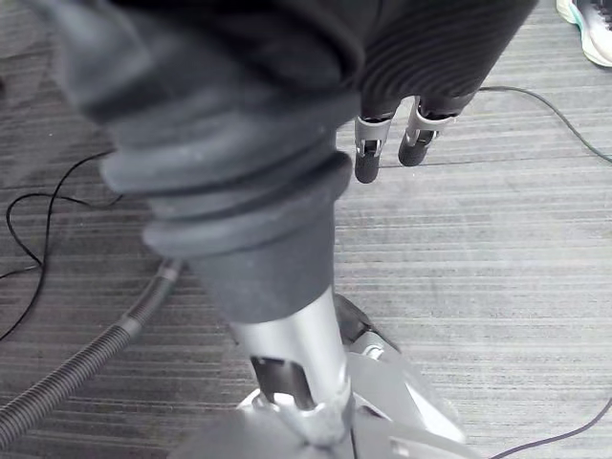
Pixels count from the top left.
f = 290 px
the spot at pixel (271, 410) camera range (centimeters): 9.5
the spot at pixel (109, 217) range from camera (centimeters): 65.2
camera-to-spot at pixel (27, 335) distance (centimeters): 58.1
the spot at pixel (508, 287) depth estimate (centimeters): 54.5
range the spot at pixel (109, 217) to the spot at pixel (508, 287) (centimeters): 84.0
